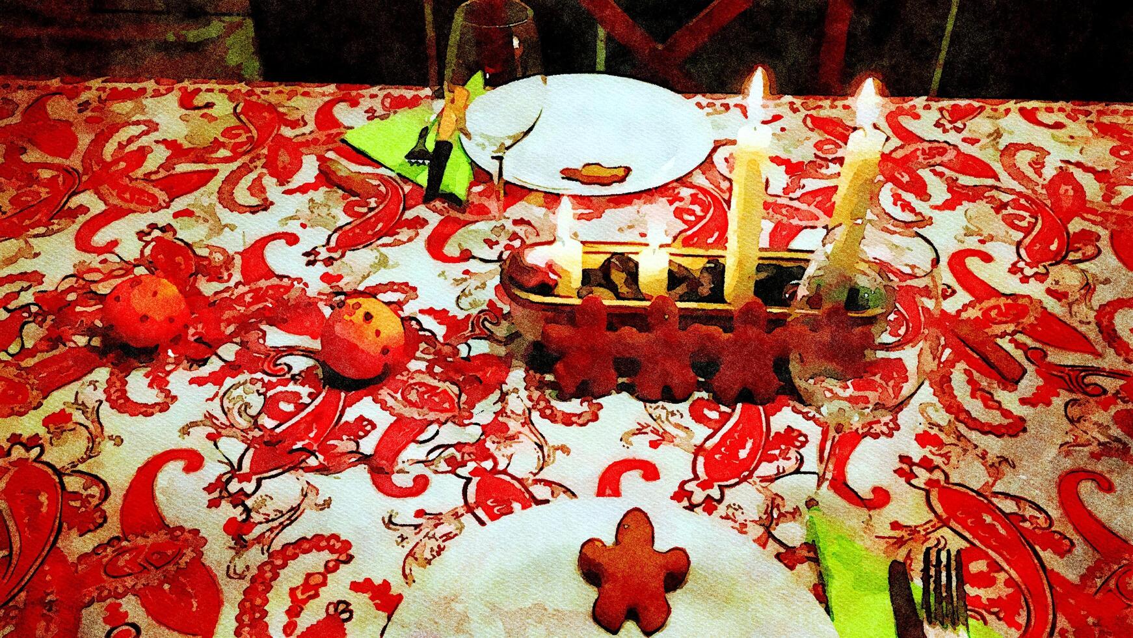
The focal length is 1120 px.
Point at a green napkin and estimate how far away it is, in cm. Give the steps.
Location: (404, 138)
Edges: (346, 135), (467, 154)
Apparent span = √((467 − 346)² + (154 − 135)²) = 122 px
Real span ≈ 13.8 cm
Depth = focal length × real span ÷ apparent span = 1120 × 13.8 ÷ 122 = 126.7 cm
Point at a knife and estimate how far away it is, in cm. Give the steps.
Location: (444, 140)
Edges: (427, 200), (460, 86)
Apparent span = √((460 − 427)² + (200 − 86)²) = 119 px
Real span ≈ 12.5 cm
Depth = focal length × real span ÷ apparent span = 1120 × 12.5 ÷ 119 = 117.6 cm
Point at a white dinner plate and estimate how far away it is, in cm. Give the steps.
Location: (587, 133)
Edges: (467, 126), (711, 137)
Apparent span = √((711 − 467)² + (137 − 126)²) = 244 px
Real span ≈ 27.0 cm
Depth = focal length × real span ÷ apparent span = 1120 × 27.0 ÷ 244 = 123.9 cm
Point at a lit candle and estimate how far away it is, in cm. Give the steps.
Location: (746, 196)
Edges: (735, 305), (760, 67)
Apparent span = √((760 − 735)² + (305 − 67)²) = 239 px
Real span ≈ 19.9 cm
Depth = focal length × real span ÷ apparent span = 1120 × 19.9 ÷ 239 = 93.3 cm
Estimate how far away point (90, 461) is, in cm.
91.6
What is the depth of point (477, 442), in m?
0.934
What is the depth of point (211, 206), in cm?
118.1
